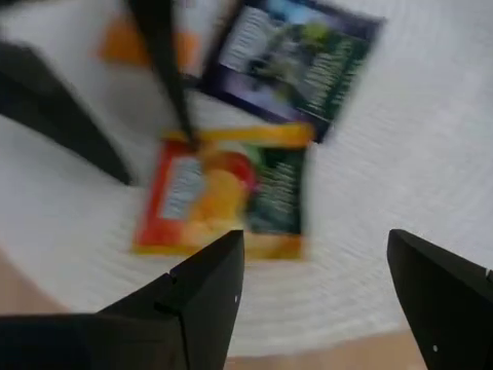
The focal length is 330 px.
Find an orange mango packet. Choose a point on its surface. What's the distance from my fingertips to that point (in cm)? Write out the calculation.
Where the fingertips would meet: at (321, 243), depth ≈ 10.9 cm
Orange mango packet: at (228, 186), depth ≈ 16.0 cm
Ahead = object depth - fingertip depth = 16.0 - 10.9 = 5.1 cm
Right of the fingertips ≈ -4.0 cm
Down from the fingertips ≈ -1.9 cm
Straight-line distance = √(ahead² + right² + down²) = √(5.1² + (-4.0)² + (-1.9)²) = 6.8 cm
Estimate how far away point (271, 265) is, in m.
0.151
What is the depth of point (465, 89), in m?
0.152
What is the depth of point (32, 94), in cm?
12.4
